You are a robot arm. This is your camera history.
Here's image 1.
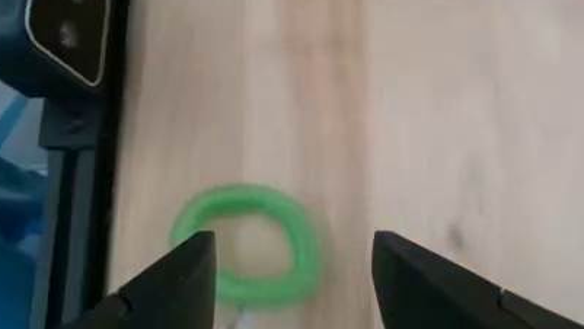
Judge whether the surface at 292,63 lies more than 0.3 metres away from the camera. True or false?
False.
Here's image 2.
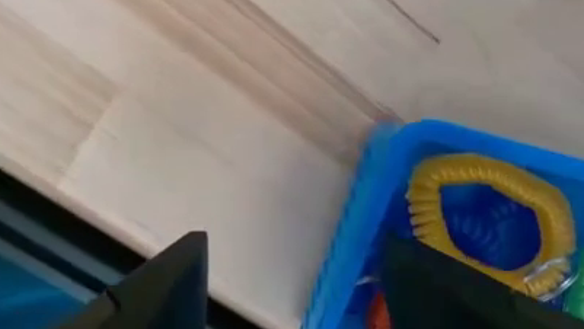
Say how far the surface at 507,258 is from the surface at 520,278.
About 0.017 metres apart.
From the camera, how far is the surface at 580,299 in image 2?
That's 0.165 metres.
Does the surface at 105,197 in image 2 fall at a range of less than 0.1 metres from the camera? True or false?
False.
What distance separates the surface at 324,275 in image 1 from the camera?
0.170 metres, roughly.
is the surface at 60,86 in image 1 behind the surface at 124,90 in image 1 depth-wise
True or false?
False.
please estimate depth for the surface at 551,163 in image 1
0.174 metres from the camera.
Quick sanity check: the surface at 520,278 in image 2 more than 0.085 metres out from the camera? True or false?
True.
